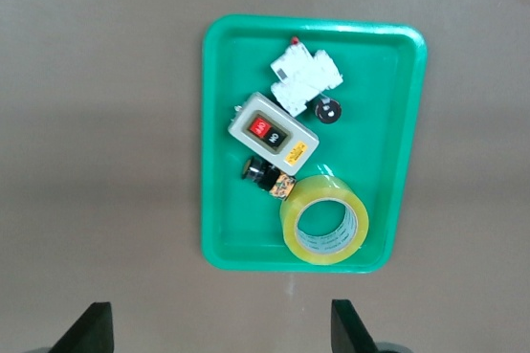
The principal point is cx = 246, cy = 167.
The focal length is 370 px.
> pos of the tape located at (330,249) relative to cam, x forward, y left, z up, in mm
(500, -113, -110)
